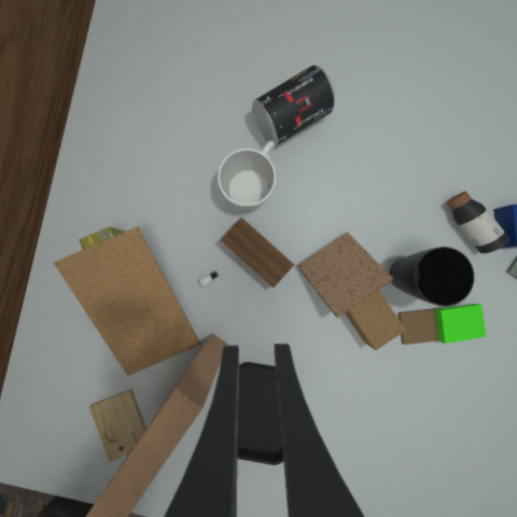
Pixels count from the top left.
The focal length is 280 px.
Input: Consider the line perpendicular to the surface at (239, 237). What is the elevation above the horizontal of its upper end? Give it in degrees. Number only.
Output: 90
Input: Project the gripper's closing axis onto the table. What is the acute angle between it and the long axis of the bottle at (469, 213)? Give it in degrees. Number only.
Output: 55
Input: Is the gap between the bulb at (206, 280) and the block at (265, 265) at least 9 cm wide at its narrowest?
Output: No.
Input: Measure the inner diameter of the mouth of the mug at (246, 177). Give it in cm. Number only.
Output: 8
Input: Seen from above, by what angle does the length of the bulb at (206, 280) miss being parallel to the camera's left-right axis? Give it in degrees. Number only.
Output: 34
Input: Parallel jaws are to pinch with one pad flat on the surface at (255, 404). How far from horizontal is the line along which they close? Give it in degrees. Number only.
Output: 90
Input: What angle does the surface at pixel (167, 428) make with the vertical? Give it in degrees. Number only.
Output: 90
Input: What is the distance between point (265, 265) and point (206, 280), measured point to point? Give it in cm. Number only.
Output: 10
